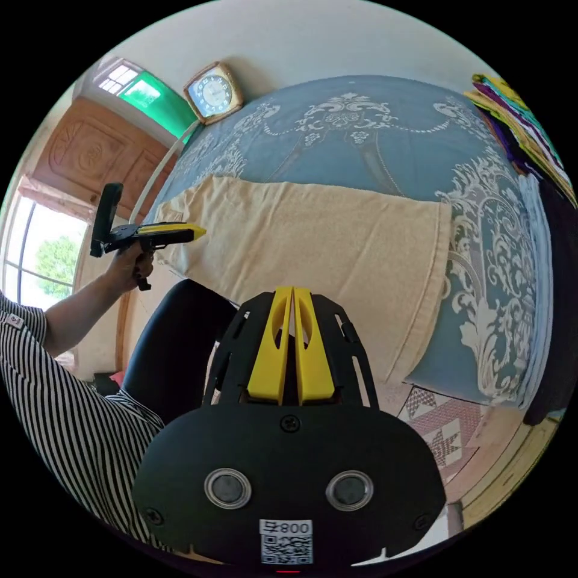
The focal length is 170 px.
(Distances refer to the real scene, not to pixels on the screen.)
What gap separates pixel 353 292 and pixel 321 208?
0.621 feet

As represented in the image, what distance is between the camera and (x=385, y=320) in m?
0.242

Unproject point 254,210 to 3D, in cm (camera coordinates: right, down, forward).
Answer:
(-9.4, -22.2, 40.3)

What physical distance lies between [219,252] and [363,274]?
1.180 feet

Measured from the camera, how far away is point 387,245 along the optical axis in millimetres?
259

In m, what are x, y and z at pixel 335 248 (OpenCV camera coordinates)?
(0.082, -0.087, 0.298)

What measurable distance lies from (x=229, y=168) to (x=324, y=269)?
614 mm

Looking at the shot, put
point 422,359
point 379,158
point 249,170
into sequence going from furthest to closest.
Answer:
1. point 249,170
2. point 379,158
3. point 422,359

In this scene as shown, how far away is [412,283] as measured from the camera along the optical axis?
23.2 centimetres

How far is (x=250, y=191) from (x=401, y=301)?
0.466 metres

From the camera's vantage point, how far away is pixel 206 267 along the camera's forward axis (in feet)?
1.423

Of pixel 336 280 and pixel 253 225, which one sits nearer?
pixel 336 280

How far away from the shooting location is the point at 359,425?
1.74 inches

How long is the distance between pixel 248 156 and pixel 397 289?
690 mm

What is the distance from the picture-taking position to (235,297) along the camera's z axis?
1.243ft

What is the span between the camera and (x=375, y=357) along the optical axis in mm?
238

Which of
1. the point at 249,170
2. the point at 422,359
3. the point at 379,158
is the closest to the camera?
the point at 422,359

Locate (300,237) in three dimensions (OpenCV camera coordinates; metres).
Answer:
(0.020, -0.119, 0.333)

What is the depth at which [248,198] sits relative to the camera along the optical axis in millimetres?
424

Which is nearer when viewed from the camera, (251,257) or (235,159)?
(251,257)

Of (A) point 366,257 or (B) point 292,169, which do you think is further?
(B) point 292,169

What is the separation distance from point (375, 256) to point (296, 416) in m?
0.282

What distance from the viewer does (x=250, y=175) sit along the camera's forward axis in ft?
1.580
